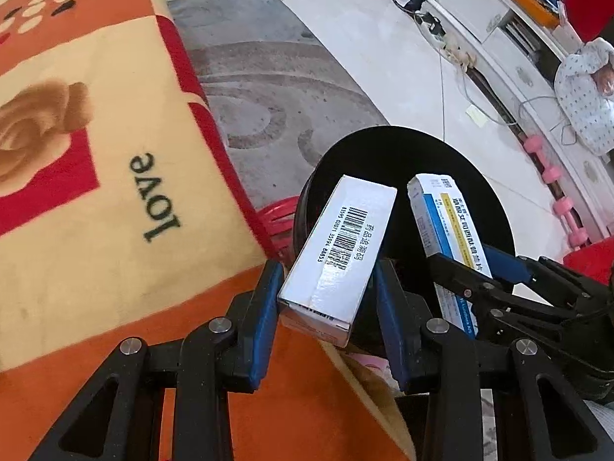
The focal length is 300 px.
Would you say the white barcode box at (322, 291) or the patterned quilt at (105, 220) is farther from the camera?
The patterned quilt.
Tell me the width of the white barcode box at (322, 291) in the real world. Roughly is fine.
3 cm.
